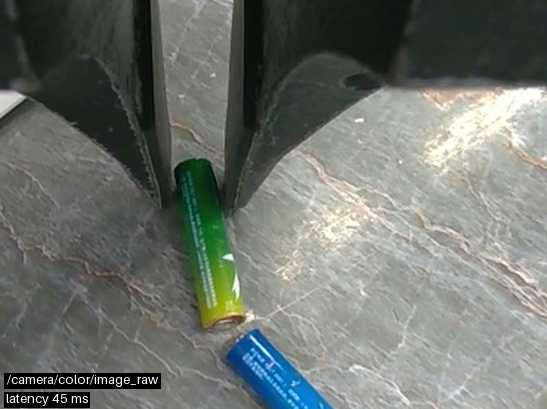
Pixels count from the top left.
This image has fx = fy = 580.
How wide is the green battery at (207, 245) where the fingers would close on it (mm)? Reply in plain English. The real-world width of the green battery at (207, 245) is close to 11 mm.
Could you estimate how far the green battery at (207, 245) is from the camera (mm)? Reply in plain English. Relative to the camera, the green battery at (207, 245) sits at a depth of 141 mm.
